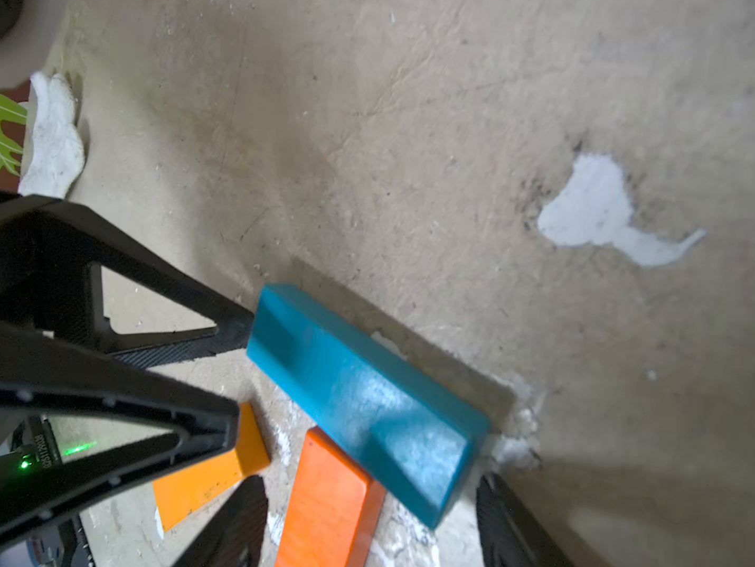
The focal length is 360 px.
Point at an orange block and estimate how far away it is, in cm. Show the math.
Position in the image: (320, 523)
Edges: (285, 517), (372, 539)
Span in pixels = sqrt((372 - 285)**2 + (539 - 517)**2) = 90 px
Physical span ~ 3.2 cm
Distance from the camera = focal length * physical span / span in pixels = 360 * 3.2 / 90 = 12.8 cm
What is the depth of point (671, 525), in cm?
7.6
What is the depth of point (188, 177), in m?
0.195
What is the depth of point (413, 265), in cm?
11.2
